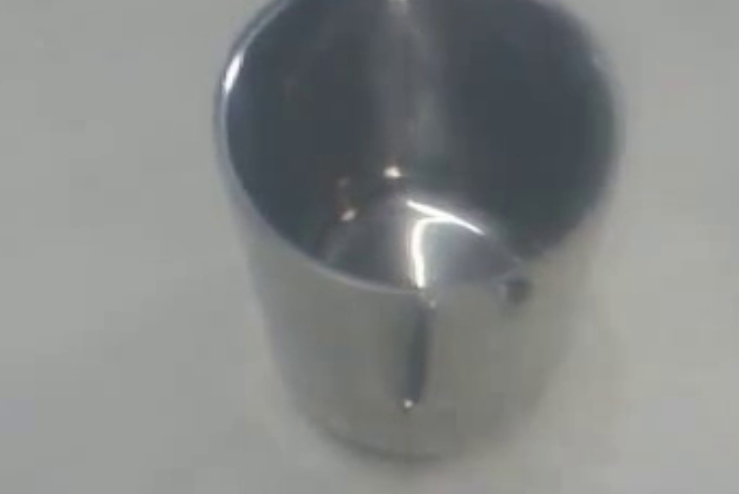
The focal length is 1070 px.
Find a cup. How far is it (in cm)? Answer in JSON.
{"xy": [416, 112], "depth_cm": 21.0}
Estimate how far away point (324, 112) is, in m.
0.199
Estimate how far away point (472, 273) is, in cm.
23.7
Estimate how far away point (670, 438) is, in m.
0.238
